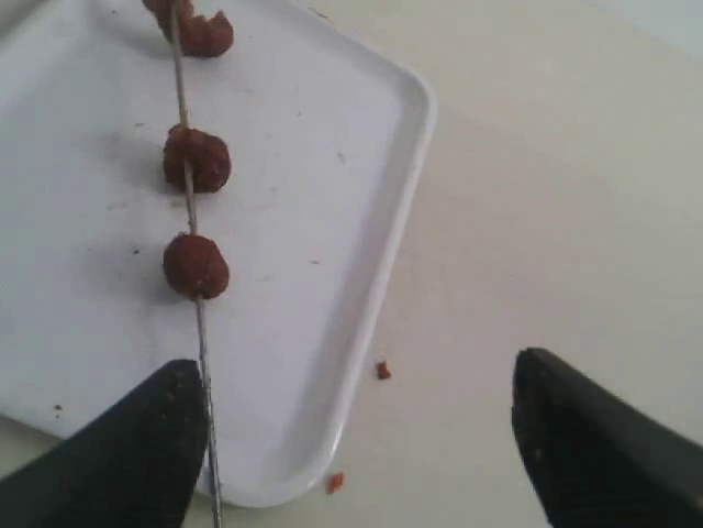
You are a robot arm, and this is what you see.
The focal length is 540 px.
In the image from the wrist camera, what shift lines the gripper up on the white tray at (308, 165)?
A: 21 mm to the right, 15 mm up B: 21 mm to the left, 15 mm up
B
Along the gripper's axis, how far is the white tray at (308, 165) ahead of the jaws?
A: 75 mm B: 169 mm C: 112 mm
B
